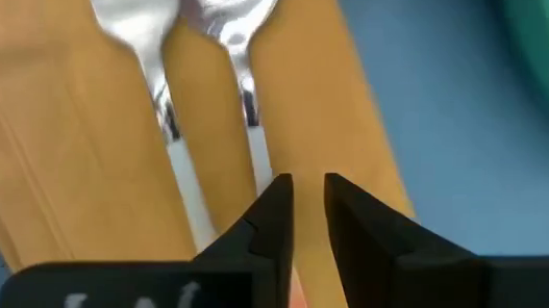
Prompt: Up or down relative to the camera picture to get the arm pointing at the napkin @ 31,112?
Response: Up

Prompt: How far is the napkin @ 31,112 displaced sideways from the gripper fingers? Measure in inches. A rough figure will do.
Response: 3 in left

